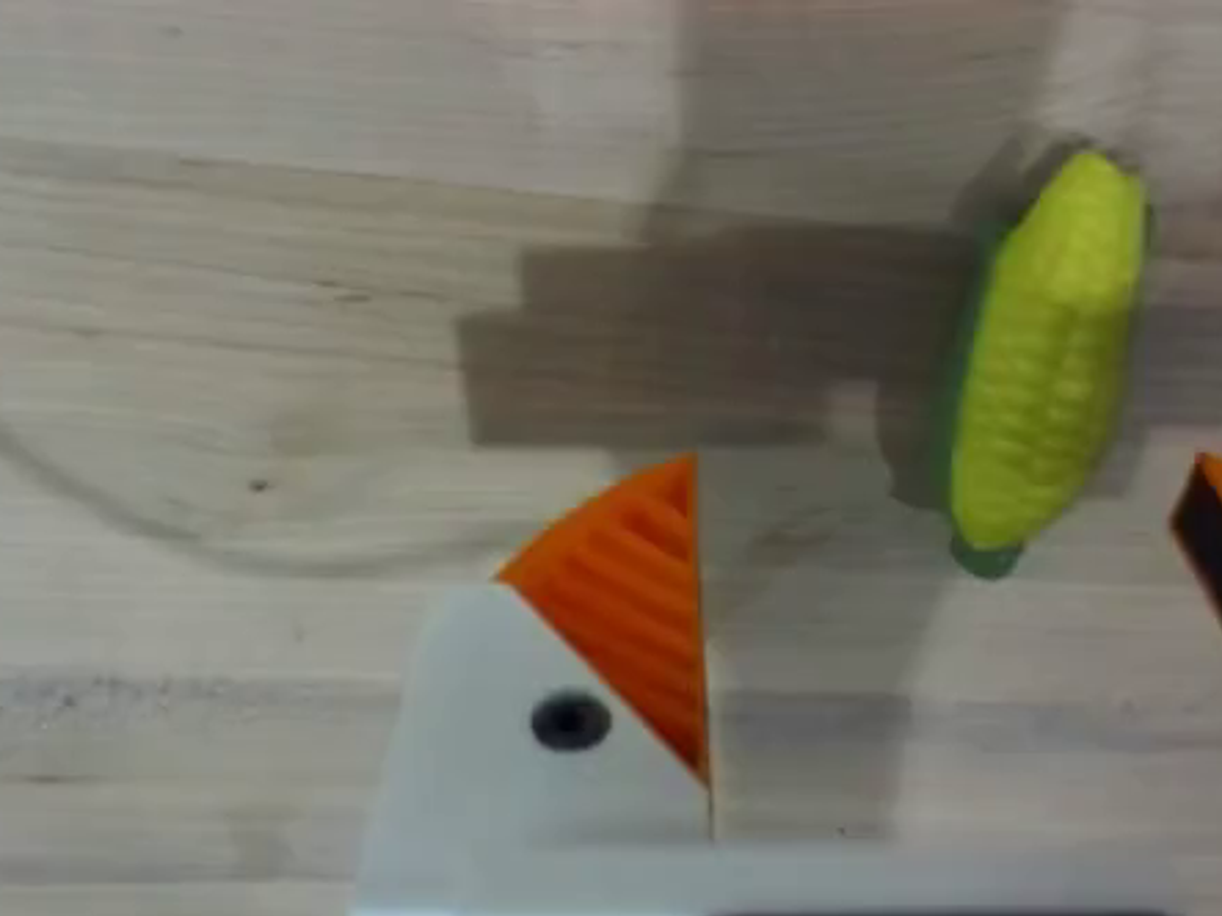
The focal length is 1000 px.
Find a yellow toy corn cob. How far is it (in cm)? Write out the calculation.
Location: (1049, 318)
Opposite edges: (992, 574), (1093, 153)
Size in pixels = √((1093 - 992)² + (574 - 153)²) = 433 px
True size ≈ 9.3 cm
Depth = focal length · true size / size in pixels = 1000 · 9.3 / 433 = 21.5 cm
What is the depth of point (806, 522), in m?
0.248
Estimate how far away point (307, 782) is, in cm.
27.3
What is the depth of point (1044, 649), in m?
0.273
